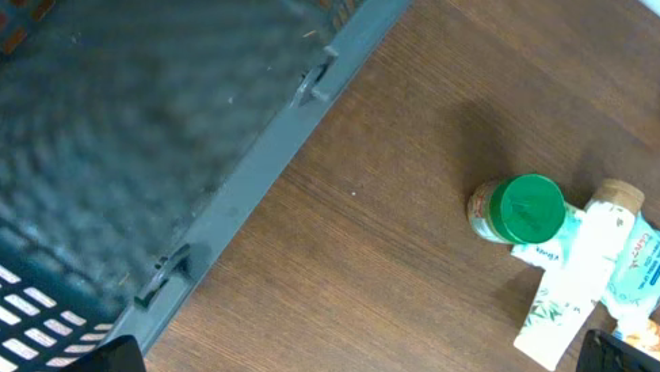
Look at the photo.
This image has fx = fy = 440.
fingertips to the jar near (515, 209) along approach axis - 11 inches
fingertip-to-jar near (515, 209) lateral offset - right 5 inches
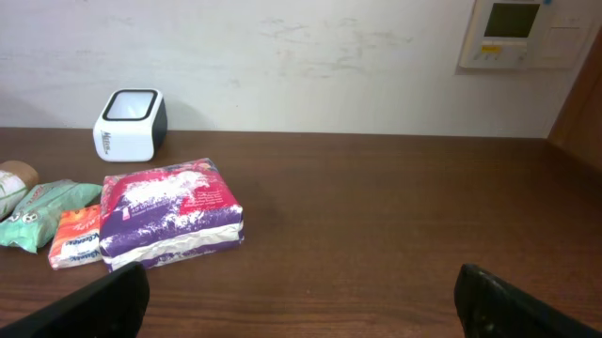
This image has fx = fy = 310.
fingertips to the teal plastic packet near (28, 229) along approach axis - 7 inches
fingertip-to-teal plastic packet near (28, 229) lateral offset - left 11 inches
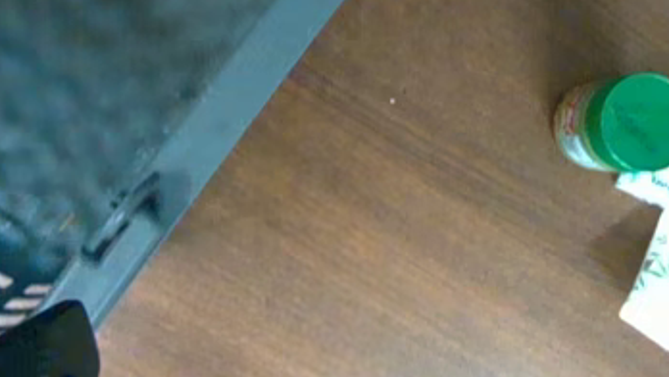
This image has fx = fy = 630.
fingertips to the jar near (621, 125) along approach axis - 11 inches
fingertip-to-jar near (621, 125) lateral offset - right 5 inches
